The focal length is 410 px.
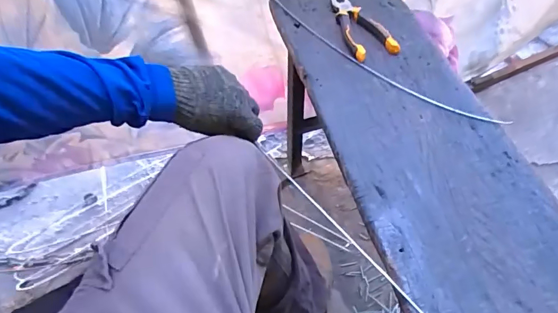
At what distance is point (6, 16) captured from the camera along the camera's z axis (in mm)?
795

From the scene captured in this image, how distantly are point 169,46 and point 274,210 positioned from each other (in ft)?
1.980

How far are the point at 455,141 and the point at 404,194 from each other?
127mm

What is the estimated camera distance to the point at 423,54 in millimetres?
682

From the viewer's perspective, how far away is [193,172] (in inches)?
18.98

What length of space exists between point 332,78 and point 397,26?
0.653 ft

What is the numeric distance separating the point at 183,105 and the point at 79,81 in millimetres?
107

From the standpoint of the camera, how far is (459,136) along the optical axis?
0.571 metres

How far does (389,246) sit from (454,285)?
8.7cm

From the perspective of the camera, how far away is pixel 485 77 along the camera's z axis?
1.142 m

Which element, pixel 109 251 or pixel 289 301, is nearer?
pixel 109 251

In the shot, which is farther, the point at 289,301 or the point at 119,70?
the point at 289,301

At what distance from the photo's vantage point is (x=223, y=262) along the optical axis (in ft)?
1.541

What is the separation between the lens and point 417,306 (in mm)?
436

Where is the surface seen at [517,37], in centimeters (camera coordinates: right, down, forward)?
(67.4, -33.9, 107.0)

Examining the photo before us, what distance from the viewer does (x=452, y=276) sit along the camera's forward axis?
0.449m

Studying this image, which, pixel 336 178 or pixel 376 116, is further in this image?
pixel 336 178

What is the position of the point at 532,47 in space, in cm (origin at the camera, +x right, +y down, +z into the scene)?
(86.1, -37.3, 127.9)

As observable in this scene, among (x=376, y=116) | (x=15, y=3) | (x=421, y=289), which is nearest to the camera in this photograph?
(x=421, y=289)

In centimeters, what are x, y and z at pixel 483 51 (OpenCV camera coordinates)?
(58.5, -30.0, 109.3)

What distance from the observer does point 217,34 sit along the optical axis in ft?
3.207

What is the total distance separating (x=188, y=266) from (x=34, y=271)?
66.7 cm

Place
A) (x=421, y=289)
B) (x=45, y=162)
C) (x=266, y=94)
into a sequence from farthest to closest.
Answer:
(x=266, y=94)
(x=45, y=162)
(x=421, y=289)
